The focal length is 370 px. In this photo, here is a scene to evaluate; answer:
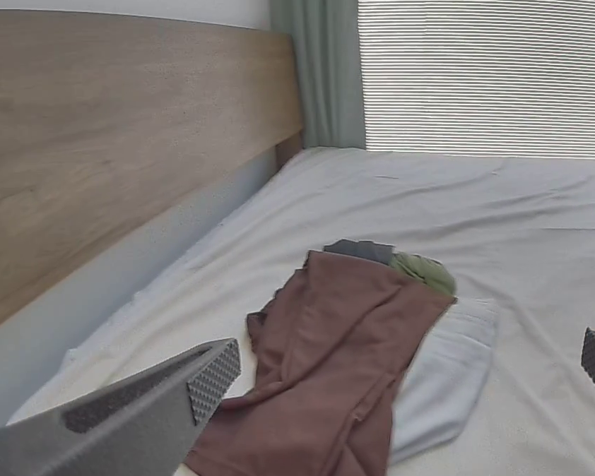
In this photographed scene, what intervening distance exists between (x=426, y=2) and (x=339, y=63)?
1.469 ft

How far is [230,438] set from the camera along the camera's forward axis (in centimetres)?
39.4

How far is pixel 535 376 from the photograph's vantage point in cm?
41.3

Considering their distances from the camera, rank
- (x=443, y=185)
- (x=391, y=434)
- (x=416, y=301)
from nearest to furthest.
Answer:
(x=391, y=434) < (x=416, y=301) < (x=443, y=185)

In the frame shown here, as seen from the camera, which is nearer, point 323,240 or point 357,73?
point 323,240

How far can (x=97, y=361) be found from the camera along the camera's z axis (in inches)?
20.16

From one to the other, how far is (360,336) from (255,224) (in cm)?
46.1

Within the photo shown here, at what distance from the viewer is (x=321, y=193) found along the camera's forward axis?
103.4 cm

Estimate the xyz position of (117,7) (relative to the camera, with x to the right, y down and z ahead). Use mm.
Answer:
(-388, -429, 637)

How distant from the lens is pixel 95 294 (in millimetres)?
634

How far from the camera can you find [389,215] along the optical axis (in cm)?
87.9

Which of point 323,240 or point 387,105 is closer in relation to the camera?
point 323,240

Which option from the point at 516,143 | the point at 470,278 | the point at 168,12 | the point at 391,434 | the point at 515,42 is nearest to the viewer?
the point at 391,434

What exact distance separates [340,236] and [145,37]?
57.6cm

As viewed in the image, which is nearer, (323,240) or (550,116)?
(323,240)

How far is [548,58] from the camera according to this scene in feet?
3.708

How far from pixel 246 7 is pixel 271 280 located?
97.1 centimetres

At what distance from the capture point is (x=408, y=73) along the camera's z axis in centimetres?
135.3

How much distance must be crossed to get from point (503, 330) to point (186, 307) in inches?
19.83

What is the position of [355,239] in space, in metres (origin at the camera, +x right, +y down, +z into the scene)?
(0.122, 0.003, 0.784)

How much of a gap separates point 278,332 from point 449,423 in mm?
246

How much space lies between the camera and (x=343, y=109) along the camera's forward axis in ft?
4.591

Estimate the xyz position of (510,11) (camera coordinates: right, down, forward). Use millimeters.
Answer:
(815, -893, 1102)
